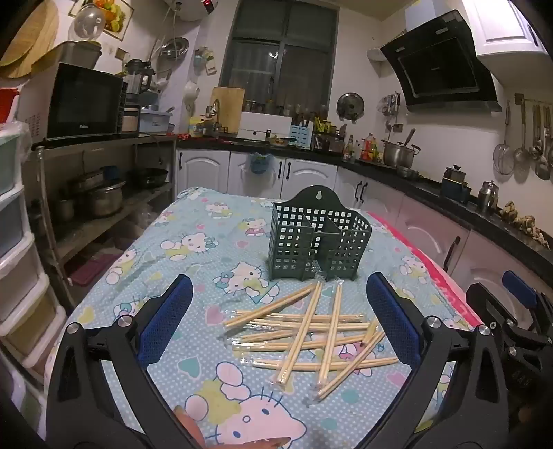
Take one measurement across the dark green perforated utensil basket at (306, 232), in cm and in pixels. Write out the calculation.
Physical span ≈ 16.5 cm
Edge pixels: (318, 272), (321, 185)
Apparent span = sqrt((321 - 318)^2 + (272 - 185)^2) = 87 px
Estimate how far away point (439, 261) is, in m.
0.563
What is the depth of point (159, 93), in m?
1.318
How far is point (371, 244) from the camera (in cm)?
55.7
